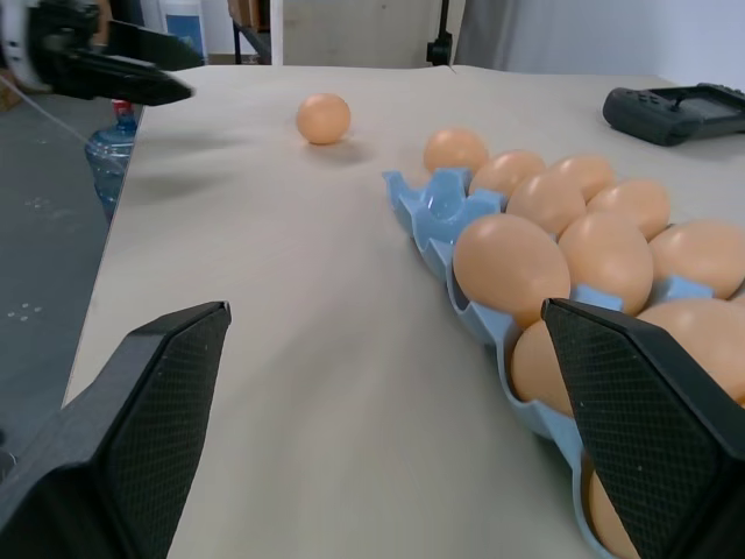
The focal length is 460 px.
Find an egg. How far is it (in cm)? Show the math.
Position in the image: (508, 264)
Edges: (459, 239), (567, 296)
Size in the image = √((567 − 459)² + (296 − 239)²) = 122 px
True size ≈ 4.9 cm
Depth = focal length × true size / size in the image = 460 × 4.9 / 122 = 18.5 cm
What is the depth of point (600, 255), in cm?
20.2
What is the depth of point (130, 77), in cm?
31.3
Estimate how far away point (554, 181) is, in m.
0.243
